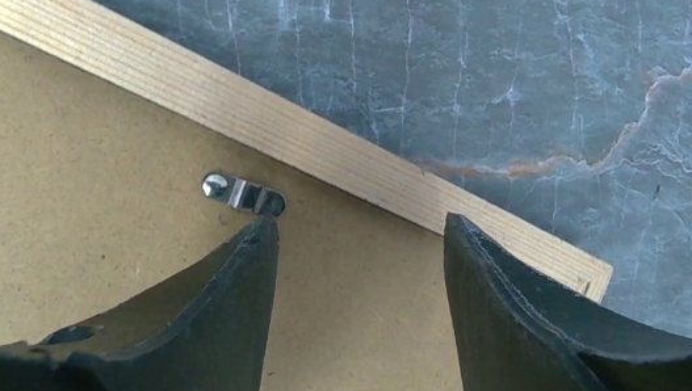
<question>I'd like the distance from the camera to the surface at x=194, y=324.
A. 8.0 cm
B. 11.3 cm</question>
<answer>A</answer>
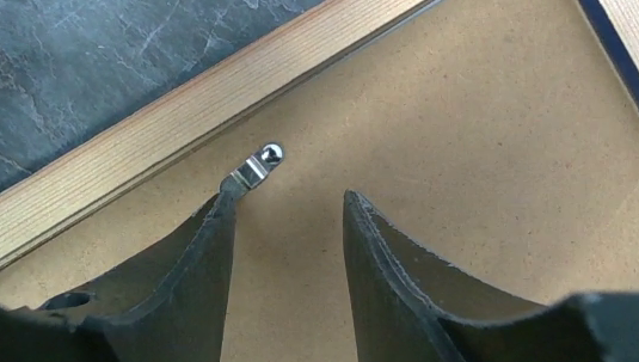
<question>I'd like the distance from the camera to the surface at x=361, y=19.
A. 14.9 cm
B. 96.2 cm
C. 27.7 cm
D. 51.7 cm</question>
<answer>A</answer>
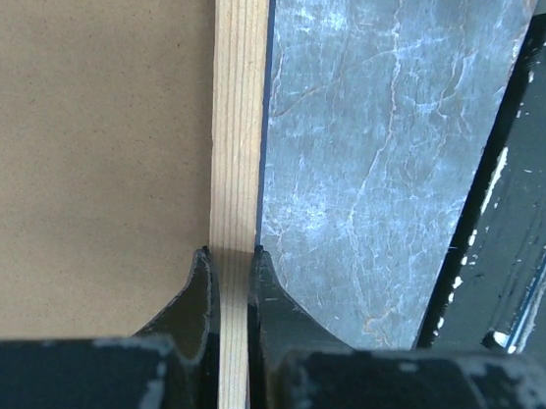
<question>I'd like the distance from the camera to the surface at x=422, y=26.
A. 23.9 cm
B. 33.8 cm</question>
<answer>A</answer>
